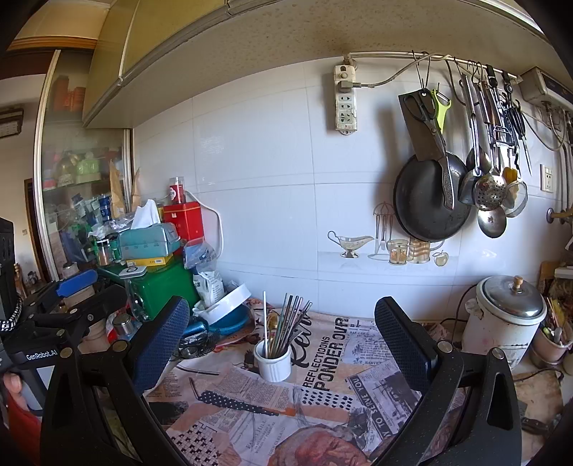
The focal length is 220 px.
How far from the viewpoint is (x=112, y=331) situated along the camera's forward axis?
1.489 ft

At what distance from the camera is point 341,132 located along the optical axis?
0.537 meters

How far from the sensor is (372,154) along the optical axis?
0.531 metres

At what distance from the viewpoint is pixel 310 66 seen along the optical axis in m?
0.515

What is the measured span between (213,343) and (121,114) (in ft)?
3.023

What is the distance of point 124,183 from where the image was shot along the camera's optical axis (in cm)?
85.5

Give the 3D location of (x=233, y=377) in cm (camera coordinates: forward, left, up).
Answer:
(48.9, 13.8, -38.3)

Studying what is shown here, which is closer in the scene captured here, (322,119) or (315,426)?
(315,426)

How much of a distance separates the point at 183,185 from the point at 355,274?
0.693 metres

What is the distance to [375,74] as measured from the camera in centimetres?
45.6

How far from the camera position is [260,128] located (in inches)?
24.44

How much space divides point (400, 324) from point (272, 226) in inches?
24.22

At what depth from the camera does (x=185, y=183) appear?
774mm

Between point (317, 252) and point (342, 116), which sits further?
point (317, 252)

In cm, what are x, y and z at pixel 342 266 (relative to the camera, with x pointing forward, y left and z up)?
(63.9, -16.7, -9.9)

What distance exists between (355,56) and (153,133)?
2.795 feet

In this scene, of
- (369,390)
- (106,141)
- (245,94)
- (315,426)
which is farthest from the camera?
(106,141)

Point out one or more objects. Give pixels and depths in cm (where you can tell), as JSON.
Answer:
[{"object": "dark pan", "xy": [430, 204], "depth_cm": 44.2}, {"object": "green box", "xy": [168, 287], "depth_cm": 60.1}, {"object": "white rice cooker", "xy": [502, 319]}]
